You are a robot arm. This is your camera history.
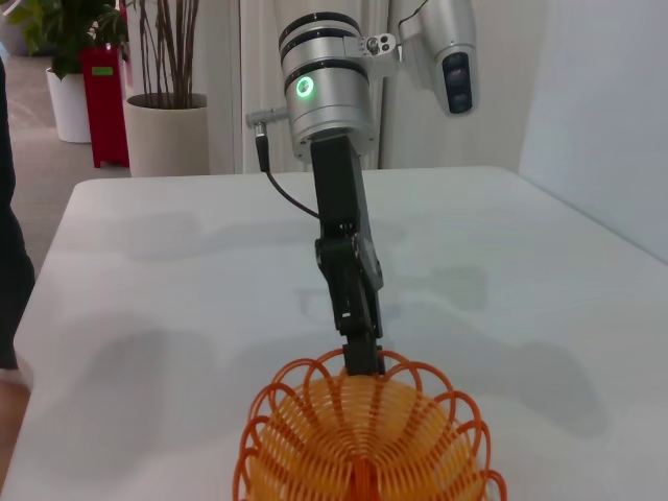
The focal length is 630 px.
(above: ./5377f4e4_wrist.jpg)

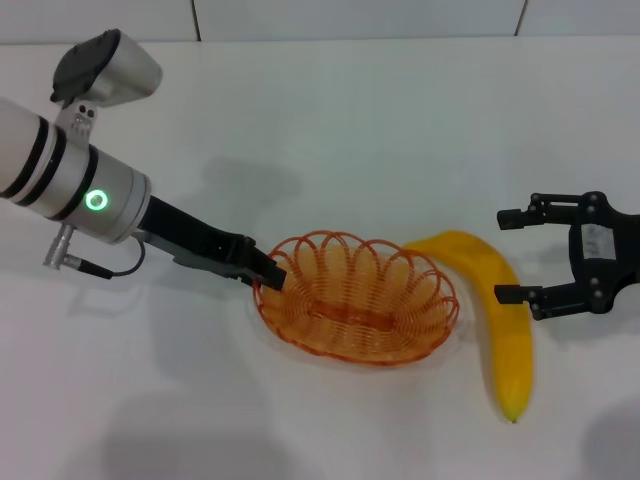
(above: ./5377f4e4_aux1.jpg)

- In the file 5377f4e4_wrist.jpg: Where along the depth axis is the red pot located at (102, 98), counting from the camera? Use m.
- Its depth is about 3.05 meters.
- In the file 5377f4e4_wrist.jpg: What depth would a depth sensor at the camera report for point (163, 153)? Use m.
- Point (163, 153) sits about 2.41 meters away.
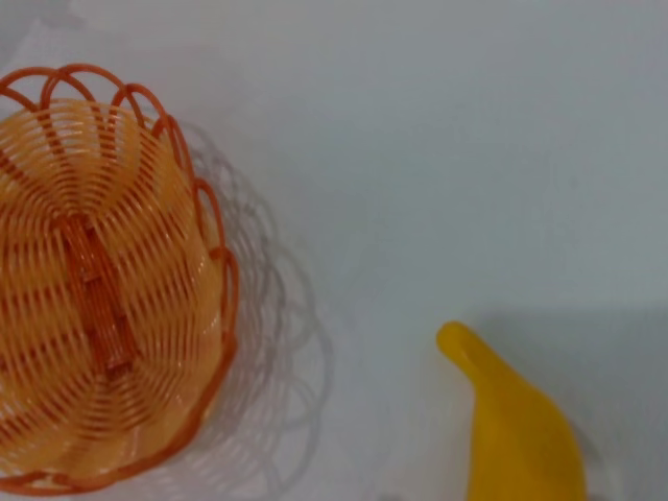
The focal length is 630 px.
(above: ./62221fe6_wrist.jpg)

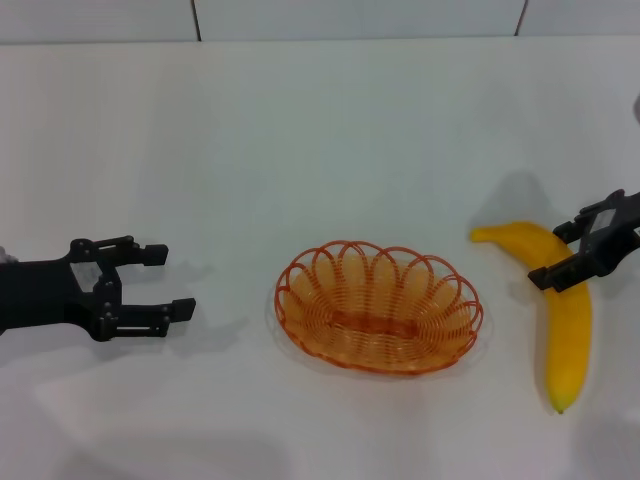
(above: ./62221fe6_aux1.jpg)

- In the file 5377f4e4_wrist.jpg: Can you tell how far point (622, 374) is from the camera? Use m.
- The depth is 0.45 meters.
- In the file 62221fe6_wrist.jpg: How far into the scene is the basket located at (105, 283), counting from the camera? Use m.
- 0.26 meters, roughly.
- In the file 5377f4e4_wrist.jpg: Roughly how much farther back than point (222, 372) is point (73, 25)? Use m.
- 2.46 meters.
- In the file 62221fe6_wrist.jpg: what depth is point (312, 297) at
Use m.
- About 0.25 meters.
